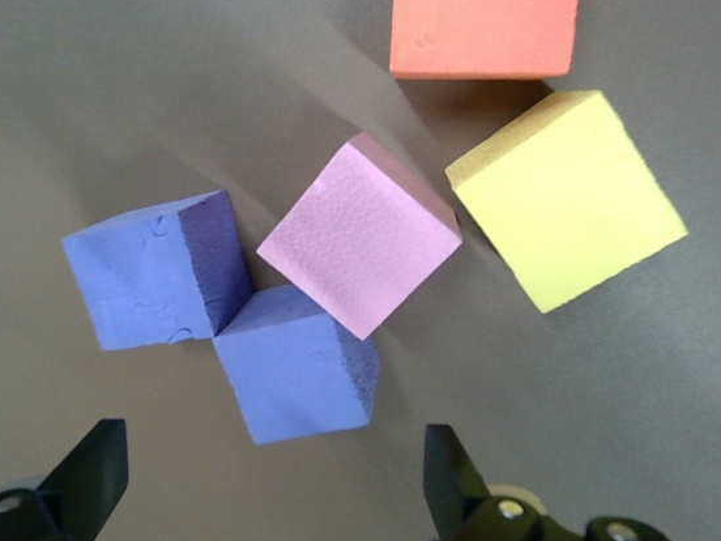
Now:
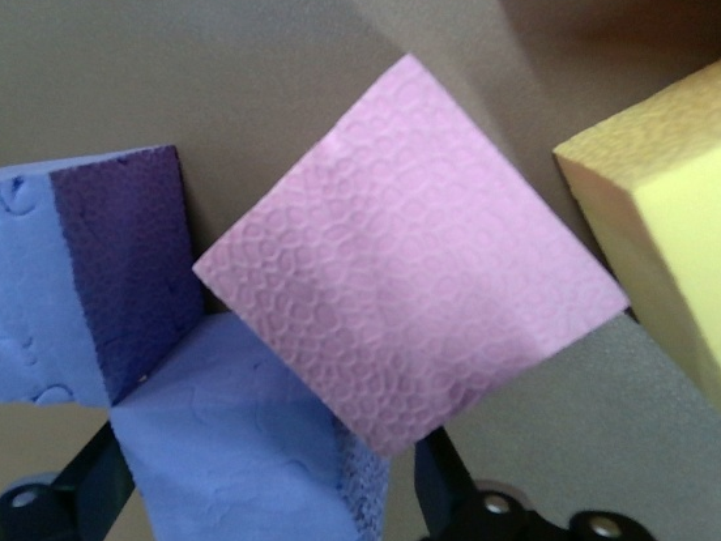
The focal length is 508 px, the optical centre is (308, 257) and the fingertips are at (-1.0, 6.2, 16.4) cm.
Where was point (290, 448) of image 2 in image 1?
[314, 345]
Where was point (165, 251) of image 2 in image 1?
[228, 254]
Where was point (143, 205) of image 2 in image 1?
[215, 227]
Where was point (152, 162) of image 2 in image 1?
[217, 201]
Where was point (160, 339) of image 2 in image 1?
[232, 303]
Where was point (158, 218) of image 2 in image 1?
[223, 234]
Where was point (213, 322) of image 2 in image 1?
[259, 295]
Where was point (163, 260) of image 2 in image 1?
[228, 259]
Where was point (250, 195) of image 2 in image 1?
[274, 214]
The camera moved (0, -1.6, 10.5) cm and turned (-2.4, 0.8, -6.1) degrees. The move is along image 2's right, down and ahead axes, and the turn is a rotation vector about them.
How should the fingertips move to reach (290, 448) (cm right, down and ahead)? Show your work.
In image 1: (314, 345)
Lens distortion: small
With the camera's turn undone = (314, 345) rotated by (2.4, -0.8, 6.1) degrees = (299, 323)
Parallax in y = 323 − 448 = -125 px
Pixels from centre = 323 − 257 = 66 px
Depth = (focal length × move down − pixels from centre × move ahead) / parallax = (508 × (-1.6) − 66 × 10.5) / (-125) = (-812.8 − 693) / (-125) = -1505.8 / (-125) = 12.0 cm
Right of the camera = (x − centre x) × depth / focal length = (290 − 308) × 12.0 / 508 = -0.4 cm
Down from the camera = (y − centre y) × depth / focal length = (448 − 257) × 12.0 / 508 = 4.5 cm
From the fingertips = (right, down, depth) − fingertips = (-0.4, 4.5, 12.0) − (-1.0, 6.2, 16.4) = (0.6, -1.7, -4.4) cm
Is that point where the fingertips would close? no
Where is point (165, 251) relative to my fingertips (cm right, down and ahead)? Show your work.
In image 1: (228, 254)
Lens distortion: small
With the camera's turn undone = (228, 254) rotated by (2.4, -0.8, 6.1) degrees = (223, 224)
Parallax in x = 223 − 165 = 58 px
Pixels from centre = 223 − 308 = -85 px
Depth = (focal length × move right − pixels from centre × move ahead) / parallax = (508 × 0 − (-85) × 10.5) / 58 = (0 − (-892.5)) / 58 = 892.5 / 58 = 15.4 cm
Right of the camera = (x − centre x) × depth / focal length = (165 − 308) × 15.4 / 508 = -4.3 cm
Down from the camera = (y − centre y) × depth / focal length = (251 − 257) × 15.4 / 508 = -0.2 cm
From the fingertips = (right, down, depth) − fingertips = (-4.3, -0.2, 15.4) − (-1.0, 6.2, 16.4) = (-3.3, -6.4, -1.0) cm
Is that point where the fingertips would close? no
